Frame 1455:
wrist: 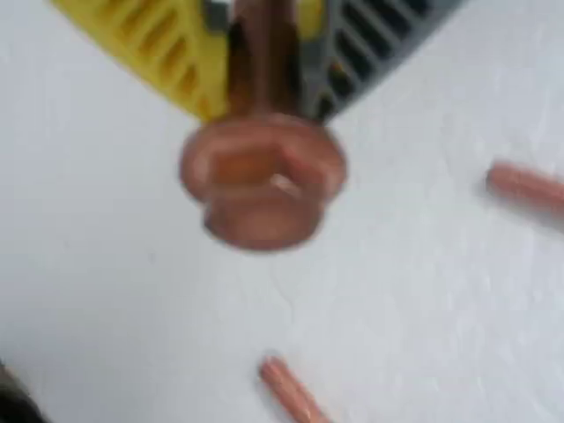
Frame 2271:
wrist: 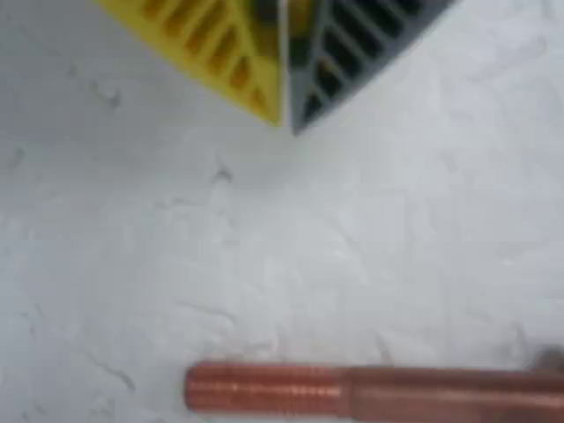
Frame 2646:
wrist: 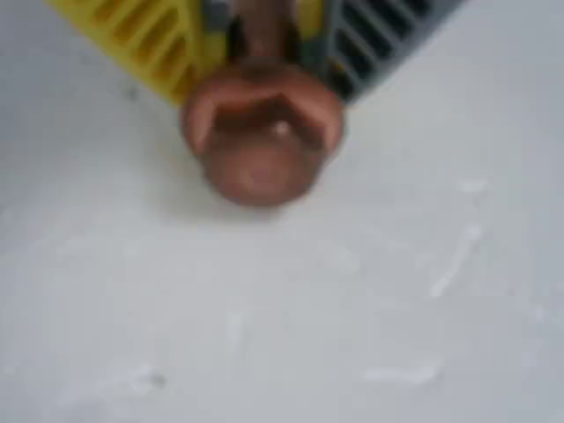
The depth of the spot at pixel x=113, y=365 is 0.143 m.
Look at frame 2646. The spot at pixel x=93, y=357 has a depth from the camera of 0.141 m.
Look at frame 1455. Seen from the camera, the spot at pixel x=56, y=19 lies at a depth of 0.227 m.
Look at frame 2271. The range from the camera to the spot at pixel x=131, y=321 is 0.153 m.
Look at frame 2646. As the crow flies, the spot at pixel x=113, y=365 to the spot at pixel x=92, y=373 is 0.009 m.
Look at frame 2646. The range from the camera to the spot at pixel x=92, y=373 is 0.144 m.
